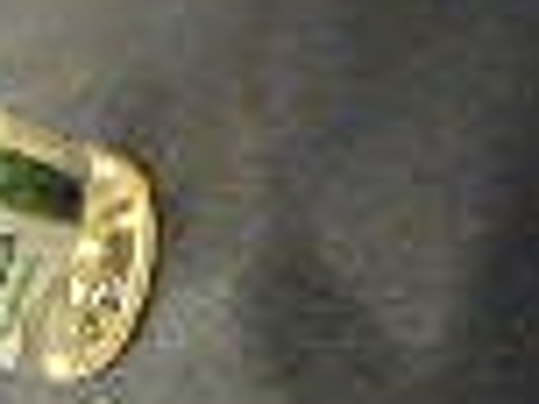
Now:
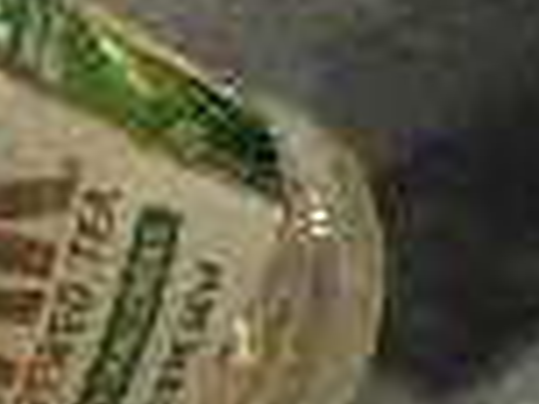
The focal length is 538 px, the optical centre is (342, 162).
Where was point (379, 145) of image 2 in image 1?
hidden
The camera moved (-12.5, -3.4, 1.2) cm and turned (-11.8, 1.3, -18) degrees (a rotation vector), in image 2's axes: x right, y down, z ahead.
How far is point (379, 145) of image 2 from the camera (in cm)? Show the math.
Same point in image 1: hidden, so can't triangulate
Estimated depth ≈ 17.3 cm
